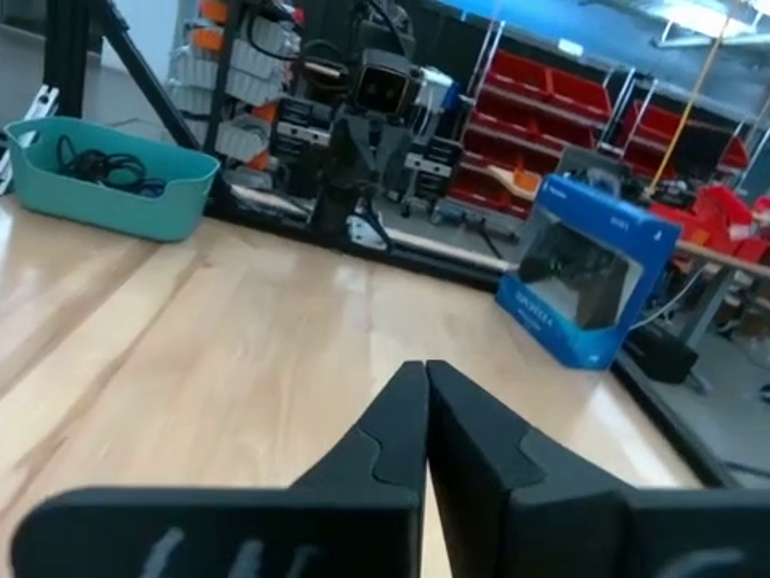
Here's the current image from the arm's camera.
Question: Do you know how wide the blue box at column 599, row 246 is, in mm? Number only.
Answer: 161

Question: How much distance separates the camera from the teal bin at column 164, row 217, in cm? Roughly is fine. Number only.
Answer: 54

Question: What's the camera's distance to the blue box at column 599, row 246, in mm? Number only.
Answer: 553

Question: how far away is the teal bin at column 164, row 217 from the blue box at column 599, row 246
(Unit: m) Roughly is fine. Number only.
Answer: 0.46

